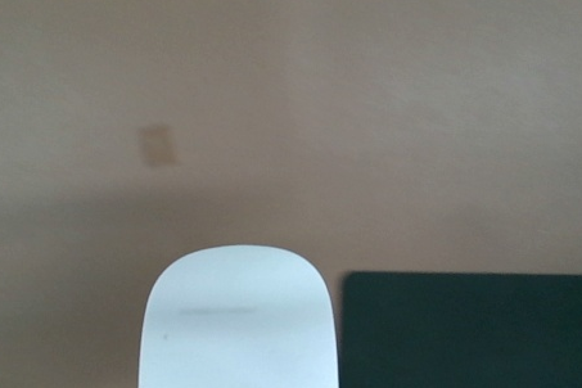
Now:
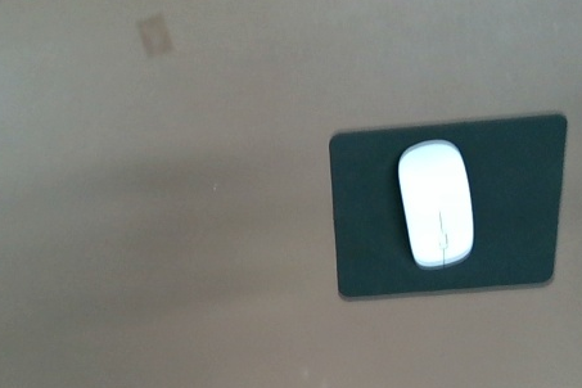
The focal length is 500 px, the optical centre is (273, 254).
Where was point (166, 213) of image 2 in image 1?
hidden
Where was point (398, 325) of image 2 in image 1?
out of view
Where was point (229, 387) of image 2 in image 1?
out of view
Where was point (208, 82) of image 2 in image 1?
[212, 203]
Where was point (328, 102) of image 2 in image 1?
[344, 237]
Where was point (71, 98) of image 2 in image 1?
[54, 202]
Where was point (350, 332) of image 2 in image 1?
out of view
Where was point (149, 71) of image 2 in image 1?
[147, 183]
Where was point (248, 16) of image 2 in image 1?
[265, 137]
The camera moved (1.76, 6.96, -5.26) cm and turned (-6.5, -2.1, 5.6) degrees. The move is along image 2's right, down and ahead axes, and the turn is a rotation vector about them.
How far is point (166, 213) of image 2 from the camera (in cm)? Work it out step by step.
In image 1: hidden, so can't triangulate
Estimated depth ≈ 46.8 cm
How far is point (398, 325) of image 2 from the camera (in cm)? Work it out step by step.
In image 1: out of view, so can't triangulate
Estimated depth ≈ 50.1 cm
